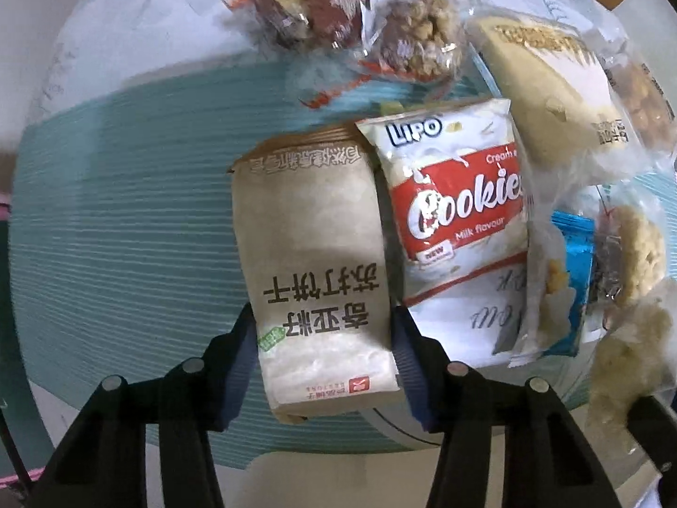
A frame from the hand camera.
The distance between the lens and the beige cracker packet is 9.6 centimeters.
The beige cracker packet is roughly 4.8 centimeters across.
